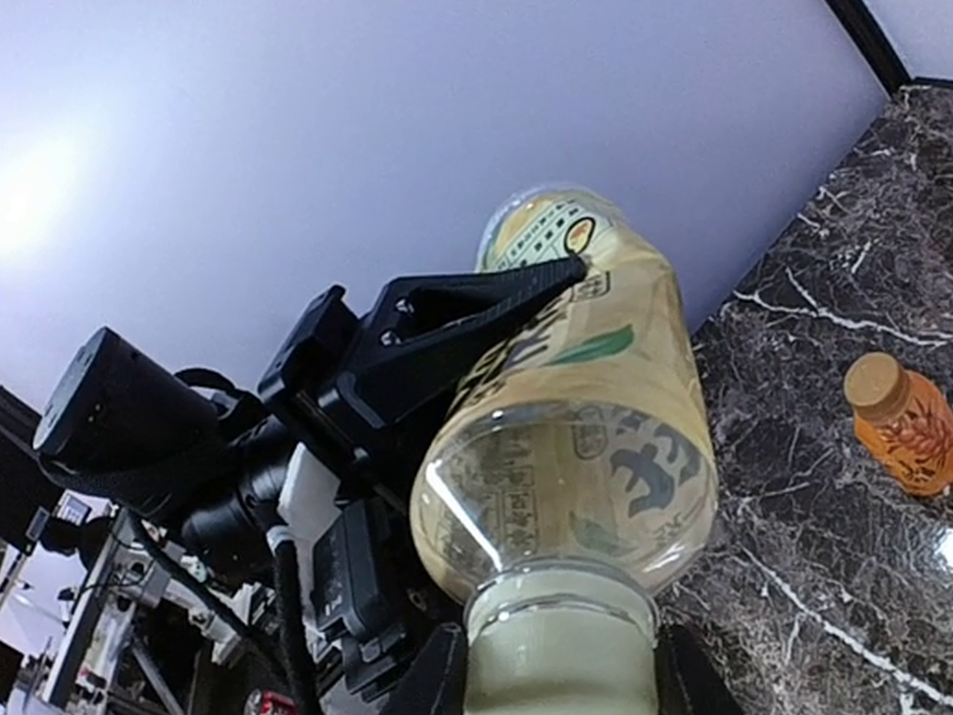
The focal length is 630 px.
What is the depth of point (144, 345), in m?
0.58
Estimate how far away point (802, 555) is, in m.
0.44
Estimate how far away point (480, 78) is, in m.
0.59
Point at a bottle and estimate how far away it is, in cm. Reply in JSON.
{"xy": [564, 496], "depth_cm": 10.9}
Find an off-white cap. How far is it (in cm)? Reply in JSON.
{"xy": [561, 691], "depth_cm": 7.9}
